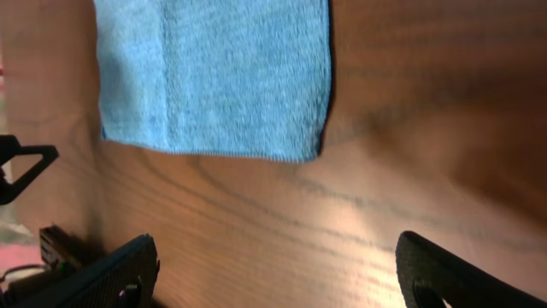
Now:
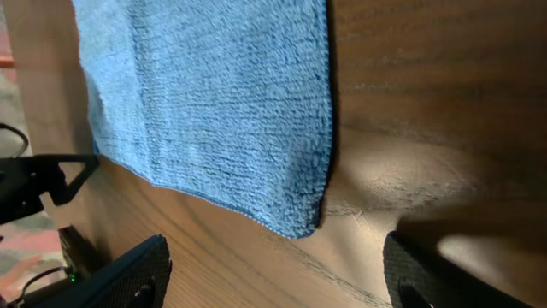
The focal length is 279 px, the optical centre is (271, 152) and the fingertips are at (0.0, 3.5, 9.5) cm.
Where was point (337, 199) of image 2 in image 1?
[334, 130]
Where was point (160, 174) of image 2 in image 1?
[177, 141]
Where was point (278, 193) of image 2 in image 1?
[290, 128]
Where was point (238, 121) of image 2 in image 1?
[256, 84]
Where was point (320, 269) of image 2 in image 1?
[320, 190]
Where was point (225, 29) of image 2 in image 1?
[249, 15]
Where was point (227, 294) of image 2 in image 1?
[235, 240]
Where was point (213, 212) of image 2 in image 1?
[225, 166]
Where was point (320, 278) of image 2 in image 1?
[320, 198]
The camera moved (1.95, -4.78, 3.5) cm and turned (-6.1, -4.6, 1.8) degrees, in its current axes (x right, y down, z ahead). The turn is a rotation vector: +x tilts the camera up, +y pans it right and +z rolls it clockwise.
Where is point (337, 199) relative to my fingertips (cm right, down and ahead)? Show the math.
In image 1: (334, 130)
Lens distortion: small
With the camera's turn undone = (334, 130) rotated by (6.1, 4.6, -1.8) degrees = (358, 96)
Shift in y = 96 - 199 = -103 px
Pixels from centre = 96 - 152 = -56 px
Depth = (focal length * move down - pixels from centre * move ahead) / shift = (279 * (-4.78) - (-56) * 3.5) / (-103) = (-1333.62 - (-196)) / (-103) = -1137.62 / (-103) = 11.0 cm
Right of the camera = (x - centre x) * depth / focal length = (337 - 271) * 11.0 / 279 = 2.6 cm
Down from the camera = (y - centre y) * depth / focal length = (199 - 152) * 11.0 / 279 = 1.9 cm
Offset = (right, down, depth) - fingertips = (2.6, 1.9, 11.0) - (0.0, 3.5, 9.5) = (2.6, -1.6, 1.5) cm
Would closing now pinch that exact spot? no
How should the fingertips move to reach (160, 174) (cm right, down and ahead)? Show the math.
In image 1: (177, 141)
Lens distortion: small
With the camera's turn undone = (177, 141) rotated by (6.1, 4.6, -1.8) degrees = (200, 114)
Shift in y = 114 - 174 = -60 px
Pixels from centre = 114 - 152 = -38 px
Depth = (focal length * move down - pixels from centre * move ahead) / shift = (279 * (-4.78) - (-38) * 3.5) / (-60) = (-1333.62 - (-133)) / (-60) = -1200.62 / (-60) = 20.0 cm
Right of the camera = (x - centre x) * depth / focal length = (160 - 271) * 20.0 / 279 = -8.0 cm
Down from the camera = (y - centre y) * depth / focal length = (174 - 152) * 20.0 / 279 = 1.6 cm
Offset = (right, down, depth) - fingertips = (-8.0, 1.6, 20.0) - (0.0, 3.5, 9.5) = (-8.0, -1.9, 10.5) cm
Would closing now pinch that exact spot? no
